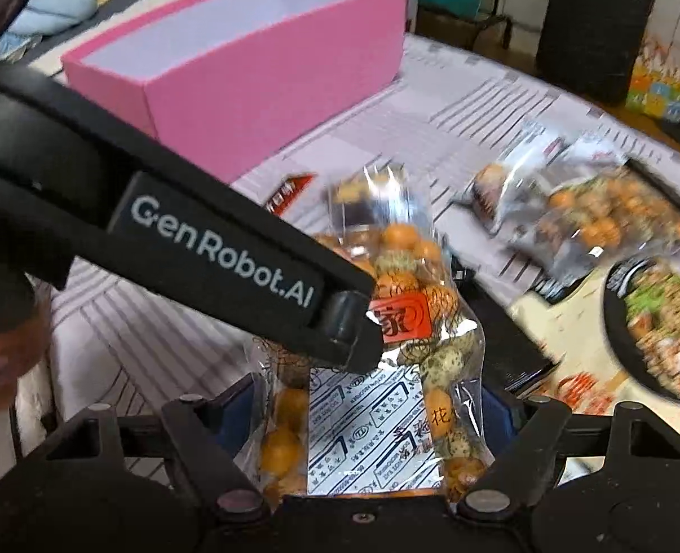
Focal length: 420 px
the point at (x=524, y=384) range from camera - 17.4 centimeters
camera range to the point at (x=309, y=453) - 11.4 centimeters
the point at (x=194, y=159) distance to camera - 27.5 centimeters
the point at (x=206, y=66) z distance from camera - 23.7 centimeters
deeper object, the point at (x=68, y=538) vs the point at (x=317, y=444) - the point at (x=317, y=444)
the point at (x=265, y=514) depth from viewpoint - 5.4 centimeters
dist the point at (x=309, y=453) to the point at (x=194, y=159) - 22.8 centimeters
